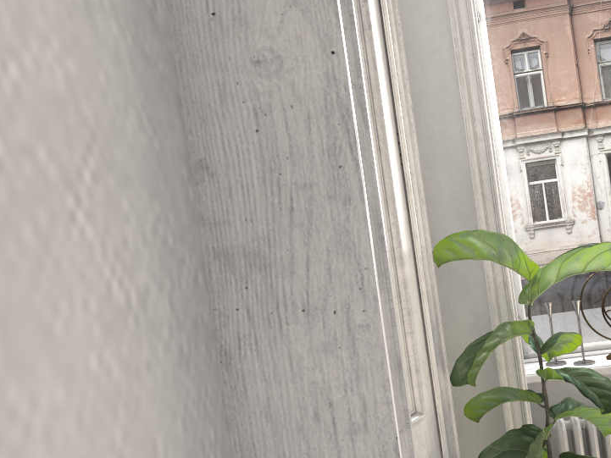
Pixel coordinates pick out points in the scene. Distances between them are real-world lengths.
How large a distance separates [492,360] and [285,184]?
306 centimetres

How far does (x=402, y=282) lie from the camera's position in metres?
2.39

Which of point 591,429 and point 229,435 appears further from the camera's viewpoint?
point 591,429

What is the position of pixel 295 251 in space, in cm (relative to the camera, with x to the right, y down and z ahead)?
(0, 1, 23)

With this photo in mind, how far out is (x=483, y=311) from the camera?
313 centimetres

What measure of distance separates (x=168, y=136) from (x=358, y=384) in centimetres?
9

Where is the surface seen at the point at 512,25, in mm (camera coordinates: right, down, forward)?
(998, -982, 3600)

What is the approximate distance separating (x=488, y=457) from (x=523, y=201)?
148 cm

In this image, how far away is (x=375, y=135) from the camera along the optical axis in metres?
2.39

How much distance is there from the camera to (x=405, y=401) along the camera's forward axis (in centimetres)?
130

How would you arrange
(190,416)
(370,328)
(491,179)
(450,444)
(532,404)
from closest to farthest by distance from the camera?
(190,416) < (370,328) < (450,444) < (491,179) < (532,404)

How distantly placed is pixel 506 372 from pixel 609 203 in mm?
1039

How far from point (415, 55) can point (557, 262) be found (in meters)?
1.11

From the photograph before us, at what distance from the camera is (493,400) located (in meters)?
2.74

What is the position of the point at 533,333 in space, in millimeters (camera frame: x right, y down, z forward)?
(820, 375, 2652)

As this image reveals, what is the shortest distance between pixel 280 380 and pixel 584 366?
11.1ft

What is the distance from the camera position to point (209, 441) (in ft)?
0.70

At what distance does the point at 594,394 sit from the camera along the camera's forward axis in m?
2.40

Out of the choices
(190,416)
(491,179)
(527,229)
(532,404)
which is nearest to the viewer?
(190,416)

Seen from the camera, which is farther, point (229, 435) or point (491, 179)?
point (491, 179)

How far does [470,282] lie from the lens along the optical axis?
3142 millimetres

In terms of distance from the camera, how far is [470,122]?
311 cm

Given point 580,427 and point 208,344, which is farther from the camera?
point 580,427
